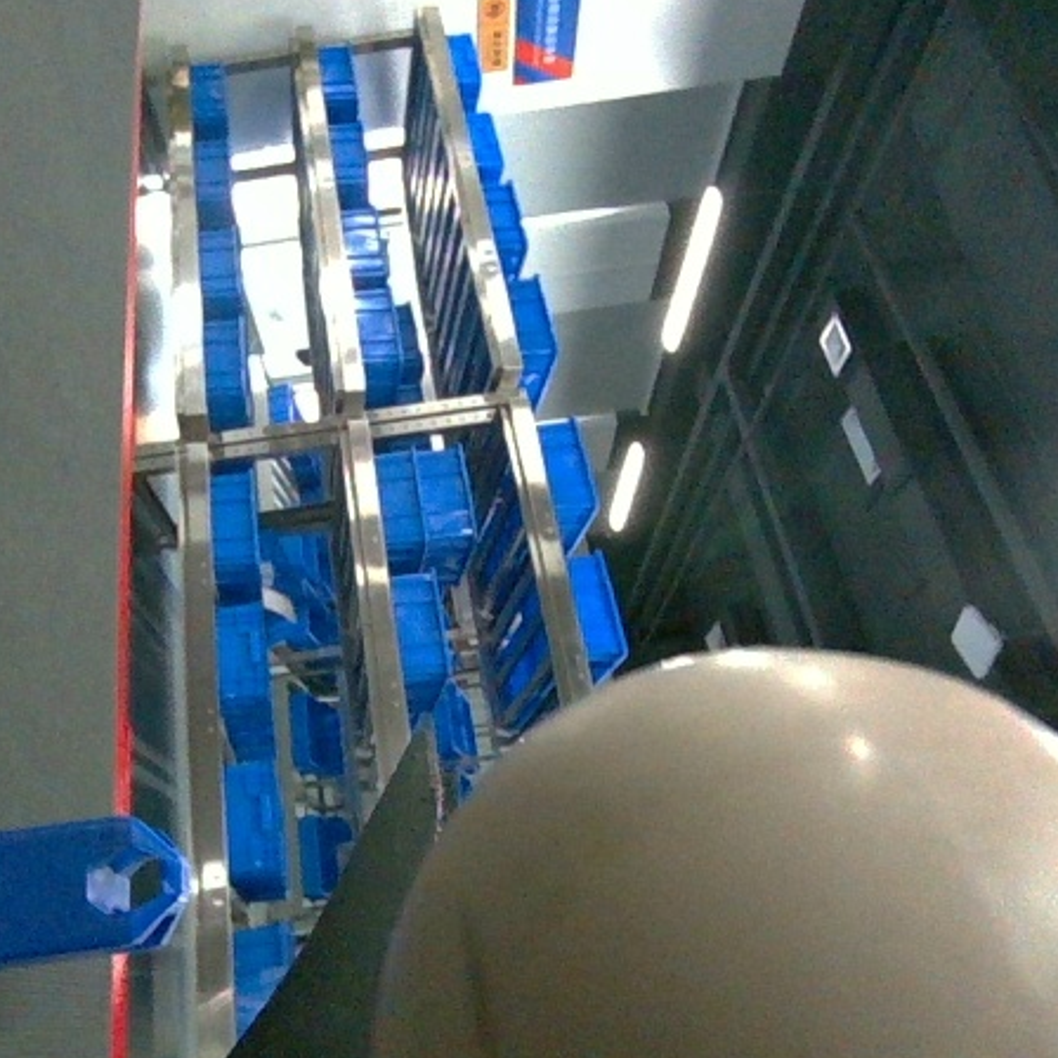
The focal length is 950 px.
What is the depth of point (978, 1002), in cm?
6.2
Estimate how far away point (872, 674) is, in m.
0.081
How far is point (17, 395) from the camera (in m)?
0.545
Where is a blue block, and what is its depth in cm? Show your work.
Position in the image: (1, 898)
Edges: (36, 826), (54, 957)
Span in the image = √((54 - 36)² + (957 - 826)²) = 132 px
Physical span ≈ 4.5 cm
Depth = focal length · physical span / span in the image = 950 · 4.5 / 132 = 32.4 cm
